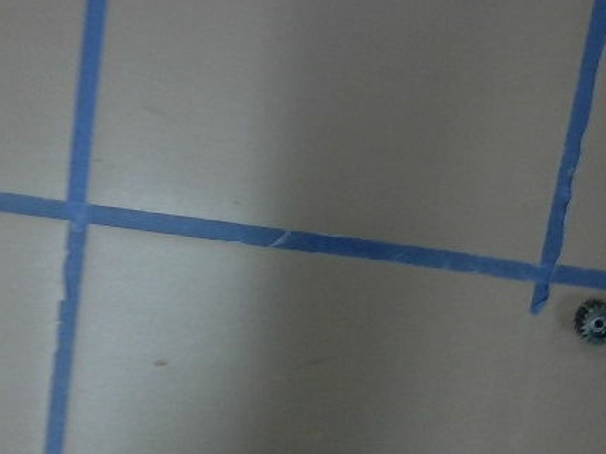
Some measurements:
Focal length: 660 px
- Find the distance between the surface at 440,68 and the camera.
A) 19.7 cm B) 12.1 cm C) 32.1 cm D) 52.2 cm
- C
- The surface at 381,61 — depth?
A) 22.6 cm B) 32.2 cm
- B
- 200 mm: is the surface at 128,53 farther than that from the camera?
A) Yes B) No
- A
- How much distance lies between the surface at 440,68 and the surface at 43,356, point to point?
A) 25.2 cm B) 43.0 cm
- A
